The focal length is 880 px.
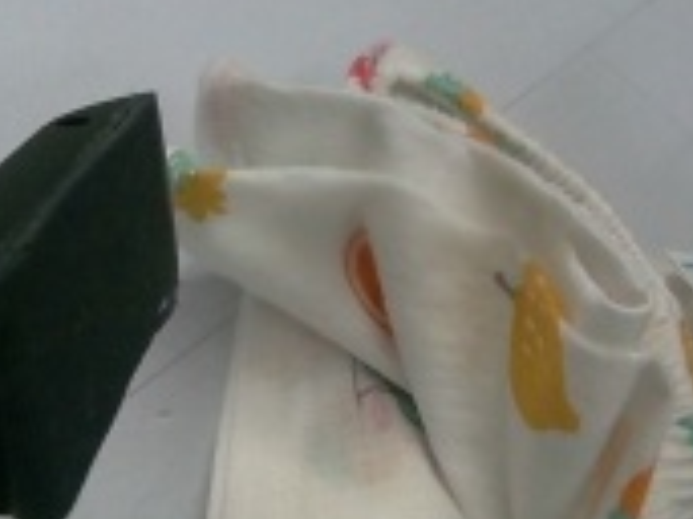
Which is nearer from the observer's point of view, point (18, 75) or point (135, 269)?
point (135, 269)

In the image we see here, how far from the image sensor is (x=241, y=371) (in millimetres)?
203

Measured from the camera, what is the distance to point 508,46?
11.98 inches

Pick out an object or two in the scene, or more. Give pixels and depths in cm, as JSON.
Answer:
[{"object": "cloth", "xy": [459, 423], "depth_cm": 18.2}]

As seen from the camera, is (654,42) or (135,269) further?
(654,42)

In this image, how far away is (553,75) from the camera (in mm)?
303

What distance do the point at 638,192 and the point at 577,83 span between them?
48 millimetres

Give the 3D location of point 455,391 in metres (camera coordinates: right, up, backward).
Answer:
(0.023, -0.027, -0.181)

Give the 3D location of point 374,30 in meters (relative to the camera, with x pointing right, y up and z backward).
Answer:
(0.010, 0.076, -0.287)

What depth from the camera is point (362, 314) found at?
0.188 meters

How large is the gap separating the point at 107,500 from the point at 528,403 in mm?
86

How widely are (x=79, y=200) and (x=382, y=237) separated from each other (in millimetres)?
96

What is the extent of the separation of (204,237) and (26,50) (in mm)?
90

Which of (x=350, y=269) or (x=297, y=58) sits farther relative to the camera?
(x=297, y=58)

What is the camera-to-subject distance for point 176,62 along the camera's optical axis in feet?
0.828

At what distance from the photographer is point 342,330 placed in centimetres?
19.2

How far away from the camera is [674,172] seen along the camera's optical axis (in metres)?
0.293

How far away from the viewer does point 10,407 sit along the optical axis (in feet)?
0.253
